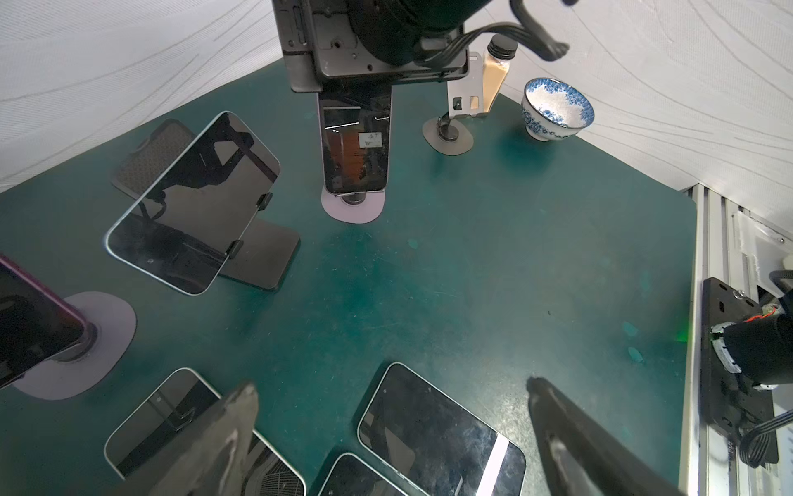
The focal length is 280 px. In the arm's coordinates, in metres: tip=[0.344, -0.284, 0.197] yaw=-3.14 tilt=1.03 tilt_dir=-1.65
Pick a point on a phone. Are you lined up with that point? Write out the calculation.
Phone: at (444, 450)
Going straight down, the gripper lands at: (359, 416)
Gap right in the picture: about 0.076 m
Gap up in the picture: about -0.024 m
Picture right, in the arm's axes = (cos(yaw), sin(yaw)) = (cos(-3.14), sin(-3.14)) = (-1.000, -0.002)
Picture up, in the arm's axes = (-sin(yaw), cos(yaw)) = (0.002, -1.000)
Move = gap right * picture right + gap up * picture up = 0.076 * (-1.000, -0.002) + (-0.024) * (0.002, -1.000) = (-0.076, 0.024) m
Target = tip + move = (0.344, -0.284) + (-0.076, 0.024) = (0.268, -0.260) m
Distance to move = sqrt((-0.076)^2 + 0.024^2) = 0.080 m
Lined up (within 0.02 m)? 0.080 >= 0.02, so no
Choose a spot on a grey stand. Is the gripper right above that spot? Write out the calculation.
Grey stand: at (444, 131)
Going straight down, the gripper lands at: (359, 416)
Gap right in the picture: about 0.117 m
Gap up in the picture: about 0.372 m
Picture right, in the arm's axes = (cos(yaw), sin(yaw)) = (cos(-3.14), sin(-3.14)) = (-1.000, -0.002)
Picture up, in the arm's axes = (-sin(yaw), cos(yaw)) = (0.002, -1.000)
Move = gap right * picture right + gap up * picture up = 0.117 * (-1.000, -0.002) + 0.372 * (0.002, -1.000) = (-0.116, -0.372) m
Target = tip + move = (0.344, -0.284) + (-0.116, -0.372) = (0.228, -0.656) m
Distance to move = sqrt((-0.116)^2 + (-0.372)^2) = 0.390 m
Lined up (within 0.02 m)? 0.390 >= 0.02, so no
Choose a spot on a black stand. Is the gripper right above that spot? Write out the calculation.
Black stand: at (257, 264)
Going straight down, the gripper lands at: (359, 416)
Gap right in the picture: about -0.117 m
Gap up in the picture: about 0.132 m
Picture right, in the arm's axes = (cos(yaw), sin(yaw)) = (cos(-3.14), sin(-3.14)) = (-1.000, -0.002)
Picture up, in the arm's axes = (-sin(yaw), cos(yaw)) = (0.002, -1.000)
Move = gap right * picture right + gap up * picture up = -0.117 * (-1.000, -0.002) + 0.132 * (0.002, -1.000) = (0.117, -0.132) m
Target = tip + move = (0.344, -0.284) + (0.117, -0.132) = (0.461, -0.416) m
Distance to move = sqrt(0.117^2 + (-0.132)^2) = 0.176 m
Lined up (within 0.02 m)? 0.176 >= 0.02, so no
